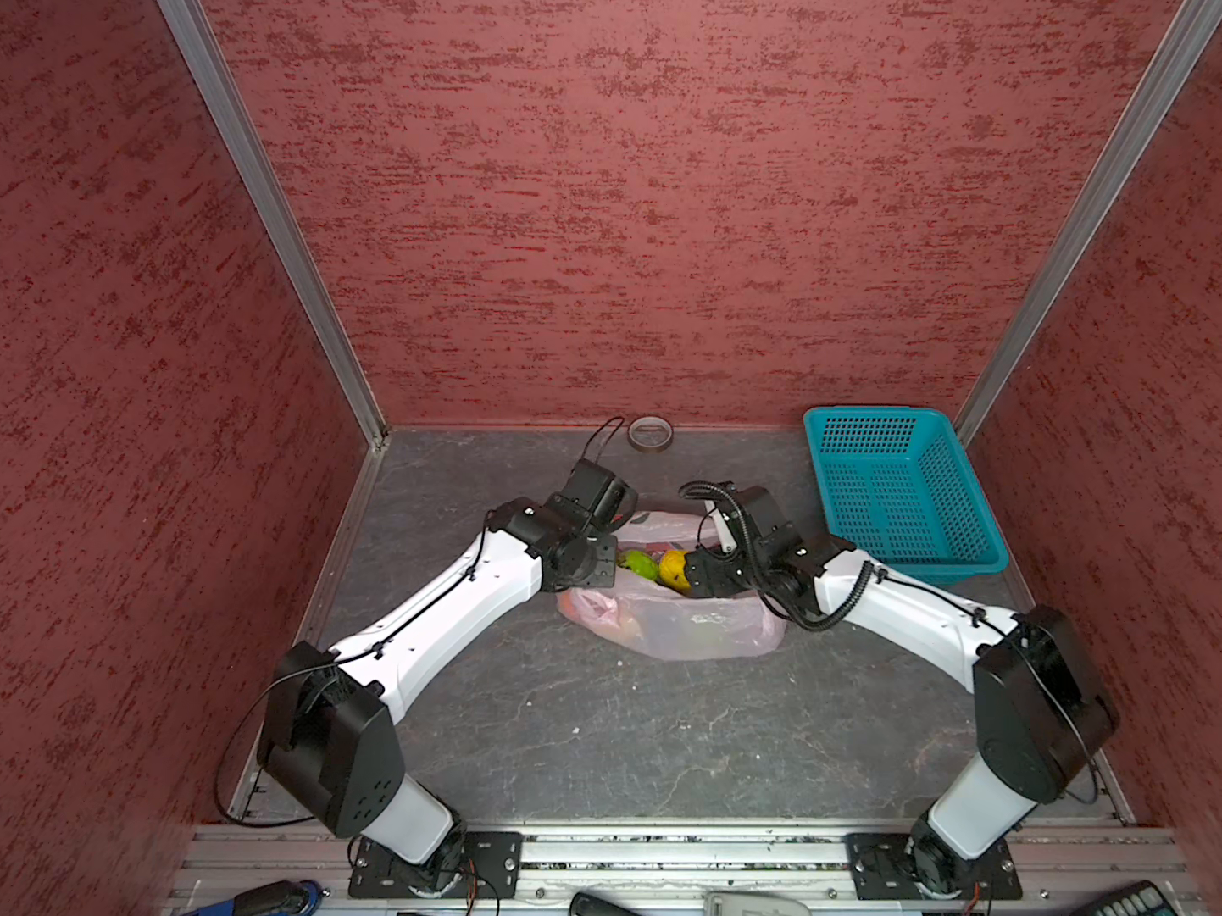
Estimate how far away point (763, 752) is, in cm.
84.4
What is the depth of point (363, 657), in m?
0.452
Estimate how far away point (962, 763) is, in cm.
84.2
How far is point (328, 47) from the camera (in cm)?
76.6
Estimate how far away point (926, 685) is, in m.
0.914
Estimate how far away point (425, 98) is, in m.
0.807
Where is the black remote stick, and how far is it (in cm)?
(591, 910), 68.7 cm
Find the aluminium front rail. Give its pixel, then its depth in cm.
(612, 865), 76.5 cm
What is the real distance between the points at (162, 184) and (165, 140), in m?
0.066
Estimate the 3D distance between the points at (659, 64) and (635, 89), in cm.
4.2
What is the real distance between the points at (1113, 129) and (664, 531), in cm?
83.2
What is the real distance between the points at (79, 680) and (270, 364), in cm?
49.1
